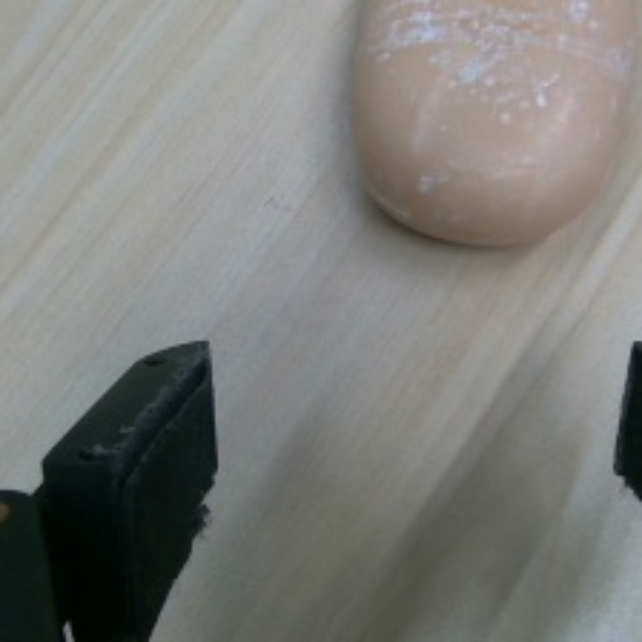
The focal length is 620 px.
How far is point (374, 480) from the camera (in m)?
0.13
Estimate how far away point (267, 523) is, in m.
0.13
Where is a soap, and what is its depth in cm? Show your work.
Pixel: (488, 78)
Edges: (353, 123), (620, 123)
Size in the image = 620 - 353 = 267 px
Actual size ≈ 5.3 cm
Depth = focal length * actual size / size in the image = 620 * 5.3 / 267 = 12.3 cm
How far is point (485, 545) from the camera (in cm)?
12.6
